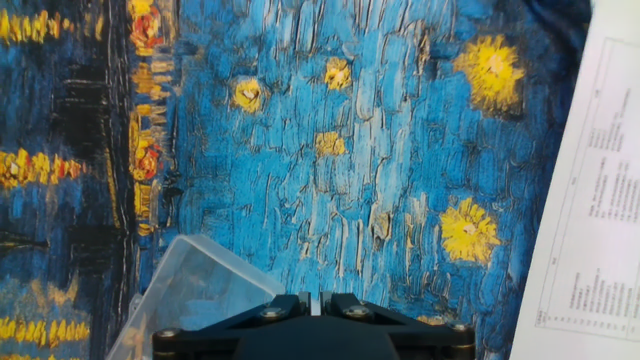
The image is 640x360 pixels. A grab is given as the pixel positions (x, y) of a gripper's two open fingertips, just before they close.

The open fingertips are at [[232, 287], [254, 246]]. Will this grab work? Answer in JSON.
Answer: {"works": true}

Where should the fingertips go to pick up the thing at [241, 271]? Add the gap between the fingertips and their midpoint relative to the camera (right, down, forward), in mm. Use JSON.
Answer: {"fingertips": [[236, 287], [257, 249]], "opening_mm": 34, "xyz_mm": [-59, 72, 351]}

